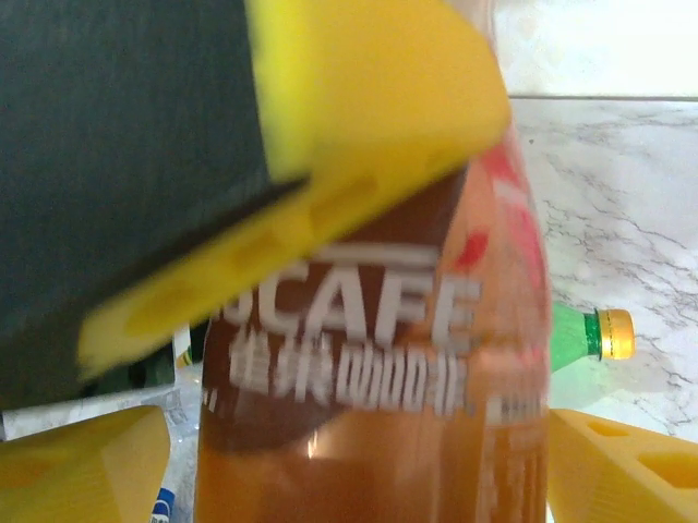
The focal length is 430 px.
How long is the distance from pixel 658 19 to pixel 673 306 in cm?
30.4

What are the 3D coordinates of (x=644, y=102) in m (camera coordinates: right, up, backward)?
(0.318, 0.175, -0.458)

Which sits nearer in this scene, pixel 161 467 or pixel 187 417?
pixel 161 467

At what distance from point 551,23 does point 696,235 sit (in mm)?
298

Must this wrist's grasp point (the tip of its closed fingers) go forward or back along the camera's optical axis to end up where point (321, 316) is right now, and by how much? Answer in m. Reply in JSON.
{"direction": "back", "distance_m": 0.036}

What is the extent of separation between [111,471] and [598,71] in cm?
58.0

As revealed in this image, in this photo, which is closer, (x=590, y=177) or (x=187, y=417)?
(x=187, y=417)

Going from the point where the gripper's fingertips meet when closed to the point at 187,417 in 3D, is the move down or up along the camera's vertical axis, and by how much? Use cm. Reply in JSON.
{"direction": "down", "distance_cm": 9.9}

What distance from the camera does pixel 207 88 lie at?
0.04 meters

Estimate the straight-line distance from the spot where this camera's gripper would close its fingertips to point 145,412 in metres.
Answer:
0.04

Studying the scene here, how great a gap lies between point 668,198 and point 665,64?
0.18 meters

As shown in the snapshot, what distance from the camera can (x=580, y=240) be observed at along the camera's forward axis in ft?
1.18

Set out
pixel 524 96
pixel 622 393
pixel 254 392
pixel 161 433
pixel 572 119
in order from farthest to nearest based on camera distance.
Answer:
pixel 524 96 → pixel 572 119 → pixel 622 393 → pixel 161 433 → pixel 254 392

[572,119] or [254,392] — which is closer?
[254,392]

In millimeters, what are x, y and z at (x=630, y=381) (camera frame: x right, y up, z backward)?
(177, -73, -266)

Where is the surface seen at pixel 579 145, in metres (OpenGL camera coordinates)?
(0.243, 0.126, -0.447)

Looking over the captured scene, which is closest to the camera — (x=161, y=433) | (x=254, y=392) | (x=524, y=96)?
(x=254, y=392)

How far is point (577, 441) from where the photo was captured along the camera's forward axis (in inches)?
3.04

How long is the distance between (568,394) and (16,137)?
30.8cm

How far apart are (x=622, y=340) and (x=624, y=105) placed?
344 mm

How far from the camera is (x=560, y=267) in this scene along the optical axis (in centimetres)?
34.9

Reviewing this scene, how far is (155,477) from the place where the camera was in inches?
3.56

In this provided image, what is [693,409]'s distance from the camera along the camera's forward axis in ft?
0.80

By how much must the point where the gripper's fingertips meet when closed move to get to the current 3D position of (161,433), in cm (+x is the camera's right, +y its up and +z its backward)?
(-4.1, -0.1, 0.0)

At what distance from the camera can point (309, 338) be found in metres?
0.06

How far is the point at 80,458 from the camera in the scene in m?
0.07

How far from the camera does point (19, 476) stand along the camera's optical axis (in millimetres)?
70
